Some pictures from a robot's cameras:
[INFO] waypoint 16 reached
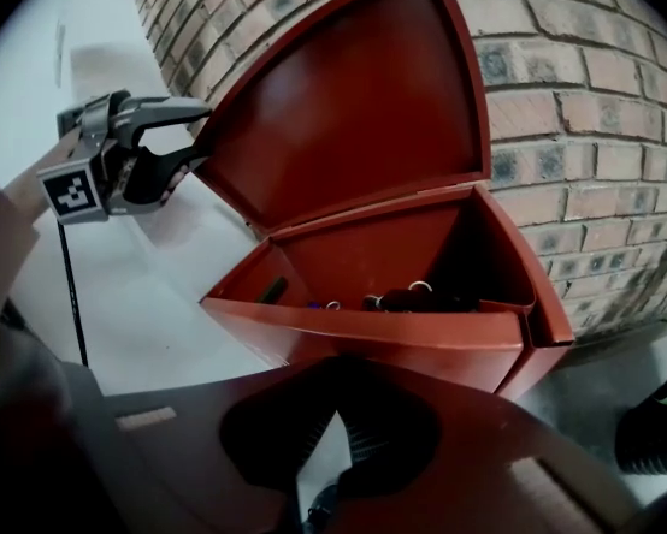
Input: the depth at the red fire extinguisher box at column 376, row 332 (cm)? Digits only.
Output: 7.7
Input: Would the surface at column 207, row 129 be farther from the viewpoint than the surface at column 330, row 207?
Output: no
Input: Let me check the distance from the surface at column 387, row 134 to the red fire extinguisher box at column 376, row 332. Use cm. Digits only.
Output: 19.4
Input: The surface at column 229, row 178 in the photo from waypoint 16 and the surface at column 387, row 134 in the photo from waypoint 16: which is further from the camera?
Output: surface at column 229, row 178 in the photo from waypoint 16
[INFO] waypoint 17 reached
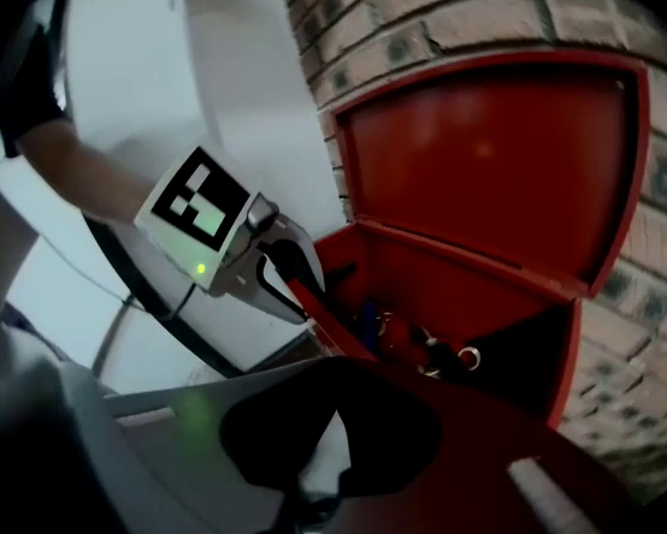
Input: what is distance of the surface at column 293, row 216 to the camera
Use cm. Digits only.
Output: 35.6
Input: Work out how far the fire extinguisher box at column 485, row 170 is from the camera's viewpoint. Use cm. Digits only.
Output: 13.3
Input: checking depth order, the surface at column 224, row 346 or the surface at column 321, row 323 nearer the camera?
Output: surface at column 321, row 323
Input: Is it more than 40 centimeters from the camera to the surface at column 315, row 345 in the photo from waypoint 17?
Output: yes
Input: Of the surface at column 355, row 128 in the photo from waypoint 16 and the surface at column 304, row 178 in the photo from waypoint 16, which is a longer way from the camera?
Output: surface at column 304, row 178 in the photo from waypoint 16
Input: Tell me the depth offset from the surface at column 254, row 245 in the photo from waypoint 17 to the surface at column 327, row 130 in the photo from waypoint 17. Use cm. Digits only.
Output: 13.7
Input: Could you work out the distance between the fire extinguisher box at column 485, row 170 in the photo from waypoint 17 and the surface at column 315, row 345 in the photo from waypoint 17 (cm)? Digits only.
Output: 76.8
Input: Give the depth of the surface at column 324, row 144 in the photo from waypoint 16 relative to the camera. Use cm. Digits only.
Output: 18.6
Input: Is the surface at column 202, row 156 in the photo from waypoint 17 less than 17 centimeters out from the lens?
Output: yes
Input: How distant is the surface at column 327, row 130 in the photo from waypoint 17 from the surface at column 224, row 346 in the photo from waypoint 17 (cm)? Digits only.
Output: 69.2
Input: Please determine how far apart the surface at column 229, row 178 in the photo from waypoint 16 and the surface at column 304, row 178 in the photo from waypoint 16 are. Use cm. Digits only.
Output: 11.7
